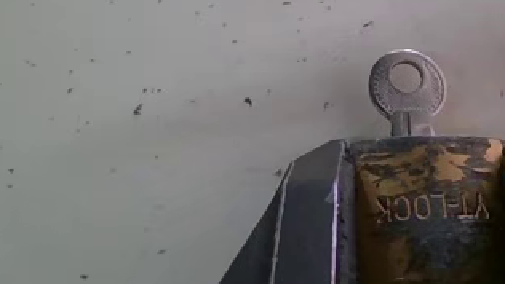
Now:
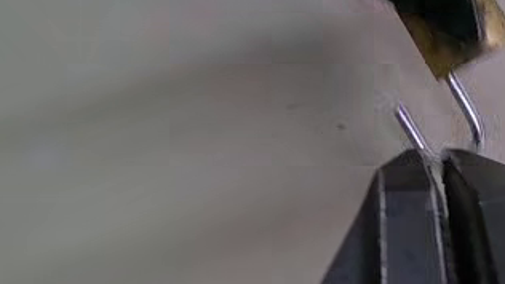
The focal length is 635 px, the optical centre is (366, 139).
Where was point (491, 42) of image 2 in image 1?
moved
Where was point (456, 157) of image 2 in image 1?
on the gripper
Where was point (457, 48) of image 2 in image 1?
moved
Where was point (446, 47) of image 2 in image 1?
moved
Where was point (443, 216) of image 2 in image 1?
on the gripper
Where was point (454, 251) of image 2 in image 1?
on the gripper
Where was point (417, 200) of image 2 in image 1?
on the gripper
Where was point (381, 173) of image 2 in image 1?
on the gripper
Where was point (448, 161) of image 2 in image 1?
on the gripper
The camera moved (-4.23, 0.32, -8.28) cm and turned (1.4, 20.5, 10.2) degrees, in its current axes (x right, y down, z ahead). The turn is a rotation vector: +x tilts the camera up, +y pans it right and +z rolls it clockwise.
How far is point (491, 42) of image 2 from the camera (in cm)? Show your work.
Same point in image 1: it moved, so can't triangulate
Depth by eye ≈ 14.4 cm
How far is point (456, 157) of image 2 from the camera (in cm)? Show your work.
Same point in image 1: it moves with the camera, so can't triangulate
Depth by eye ≈ 8.6 cm
